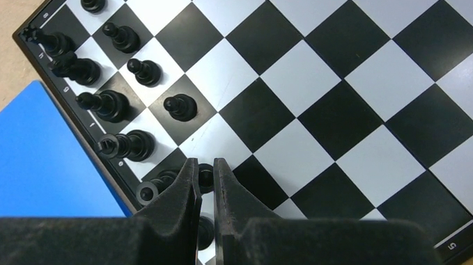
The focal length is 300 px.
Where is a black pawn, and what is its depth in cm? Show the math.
Pixel: (122, 35)
Edge pixels: (112, 43), (130, 28)
Size in the image = sqrt((130 - 112)**2 + (43 - 28)**2) = 23 px
Physical size ~ 1.4 cm
Distance = focal length * physical size / size in the image = 300 * 1.4 / 23 = 18.3 cm
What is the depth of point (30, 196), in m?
0.214
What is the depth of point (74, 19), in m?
0.200
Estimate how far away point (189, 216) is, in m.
0.079
